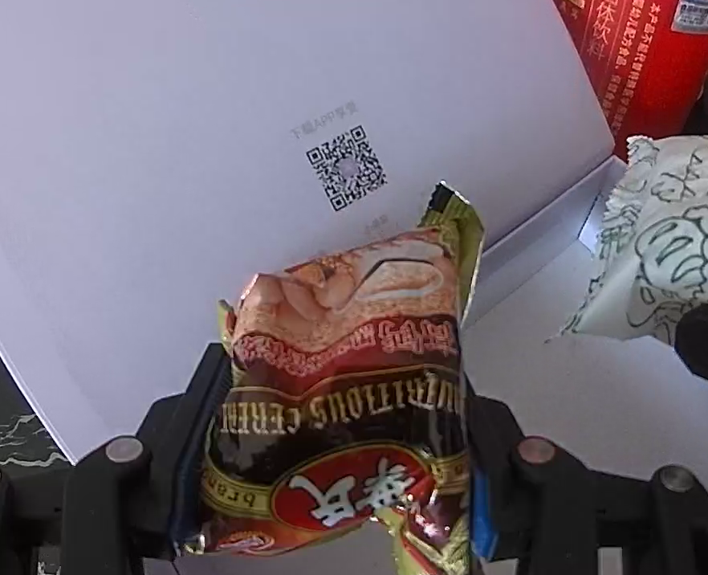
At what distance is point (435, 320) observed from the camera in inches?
3.62

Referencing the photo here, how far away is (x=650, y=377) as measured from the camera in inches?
7.27

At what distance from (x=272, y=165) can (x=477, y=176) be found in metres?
0.065

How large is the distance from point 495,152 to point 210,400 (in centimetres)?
11.7

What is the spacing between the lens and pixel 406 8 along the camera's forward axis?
136 millimetres

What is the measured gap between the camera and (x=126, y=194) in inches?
4.57

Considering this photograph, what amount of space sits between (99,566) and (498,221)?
14.4 cm

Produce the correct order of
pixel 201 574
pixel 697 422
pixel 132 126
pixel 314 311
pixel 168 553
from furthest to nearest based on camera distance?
pixel 697 422 → pixel 201 574 → pixel 132 126 → pixel 314 311 → pixel 168 553

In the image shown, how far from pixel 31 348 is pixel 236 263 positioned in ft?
0.204

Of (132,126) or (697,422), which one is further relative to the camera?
(697,422)

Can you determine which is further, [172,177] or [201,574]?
[201,574]

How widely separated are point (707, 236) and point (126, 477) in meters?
0.110

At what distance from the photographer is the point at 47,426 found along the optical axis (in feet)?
0.378

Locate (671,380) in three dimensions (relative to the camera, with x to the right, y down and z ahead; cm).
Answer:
(13.9, 4.5, 18.3)

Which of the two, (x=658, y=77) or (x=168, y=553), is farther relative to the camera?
(x=658, y=77)

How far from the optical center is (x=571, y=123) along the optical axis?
6.45 inches

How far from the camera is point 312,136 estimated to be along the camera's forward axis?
13.1 centimetres

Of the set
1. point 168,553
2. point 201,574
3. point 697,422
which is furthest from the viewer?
point 697,422

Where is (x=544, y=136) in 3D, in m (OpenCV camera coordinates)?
(0.068, -0.051, 0.159)

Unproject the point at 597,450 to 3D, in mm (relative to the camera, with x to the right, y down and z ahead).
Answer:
(97, 68, 173)

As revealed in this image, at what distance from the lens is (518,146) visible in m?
0.156

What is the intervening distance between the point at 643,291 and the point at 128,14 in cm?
14.3

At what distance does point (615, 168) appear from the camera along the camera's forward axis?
178 mm
